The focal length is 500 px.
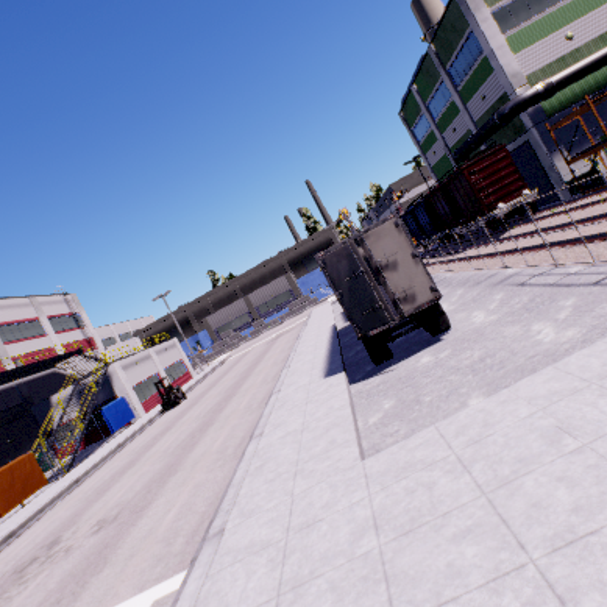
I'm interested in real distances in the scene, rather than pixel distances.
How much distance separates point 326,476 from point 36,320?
47.5 metres

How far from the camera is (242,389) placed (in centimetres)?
2617

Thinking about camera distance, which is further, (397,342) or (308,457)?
(397,342)

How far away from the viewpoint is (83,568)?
11.0 m

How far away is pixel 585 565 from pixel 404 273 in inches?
438

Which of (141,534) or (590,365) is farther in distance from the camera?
(141,534)

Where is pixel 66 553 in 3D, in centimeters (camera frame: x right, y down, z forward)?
(-614, 644, 1299)

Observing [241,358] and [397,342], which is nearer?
[397,342]

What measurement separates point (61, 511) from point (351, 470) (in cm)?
1614

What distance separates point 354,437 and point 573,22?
33.1 metres

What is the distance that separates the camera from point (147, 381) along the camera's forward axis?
4501 cm

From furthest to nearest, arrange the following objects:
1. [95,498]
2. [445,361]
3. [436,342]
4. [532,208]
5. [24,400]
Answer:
[24,400] → [532,208] → [95,498] → [436,342] → [445,361]

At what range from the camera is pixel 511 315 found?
13.6 m

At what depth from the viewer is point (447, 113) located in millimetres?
42906

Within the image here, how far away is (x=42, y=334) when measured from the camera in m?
47.5

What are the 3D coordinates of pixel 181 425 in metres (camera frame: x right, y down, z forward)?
(-6.09, 6.05, 25.01)

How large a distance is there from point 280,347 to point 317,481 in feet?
101

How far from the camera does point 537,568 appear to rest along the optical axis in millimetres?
4069

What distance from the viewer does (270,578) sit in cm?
602

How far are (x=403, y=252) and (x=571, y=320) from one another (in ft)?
17.4

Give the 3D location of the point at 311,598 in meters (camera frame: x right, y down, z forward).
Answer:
(0.08, 3.02, 5.23)

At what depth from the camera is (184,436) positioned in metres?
21.2

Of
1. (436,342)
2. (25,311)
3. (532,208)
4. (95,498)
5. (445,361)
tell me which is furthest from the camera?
(25,311)
